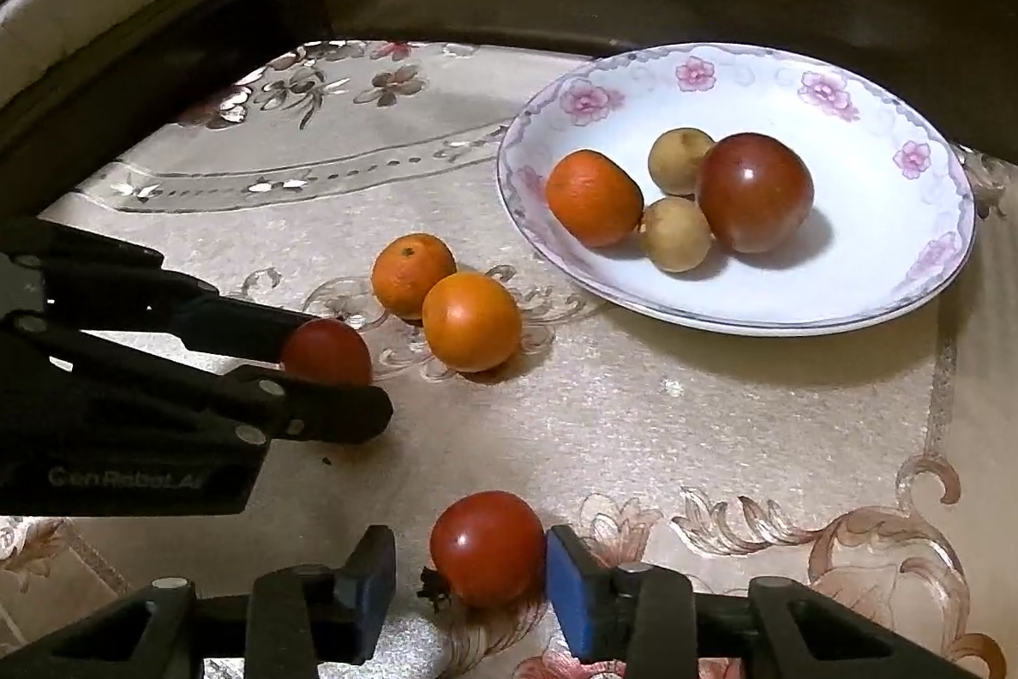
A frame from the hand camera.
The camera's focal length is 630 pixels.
1. If the yellow-green fruit at column 676, row 234 stays put and the dark red tomato at column 485, row 540 is nudged so they separate, which way is the dark red tomato at column 485, row 540 nudged, left or right, as the camera sees it? Return JSON.
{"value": "left"}
2. Pushed sideways the short way to the frame's border, which border does the white flowered plate at column 885, row 238 hit, right or left? Return JSON.
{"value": "right"}
3. Tap the yellow-green fruit at column 676, row 234 on its right side, camera view. Does the yellow-green fruit at column 676, row 234 end up closer or farther, relative to the dark red tomato at column 485, row 540? Return JSON.
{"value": "closer"}
4. If the robot was trying to centre the white flowered plate at column 885, row 238, did its aim overshoot to the right? Return JSON.
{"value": "no"}
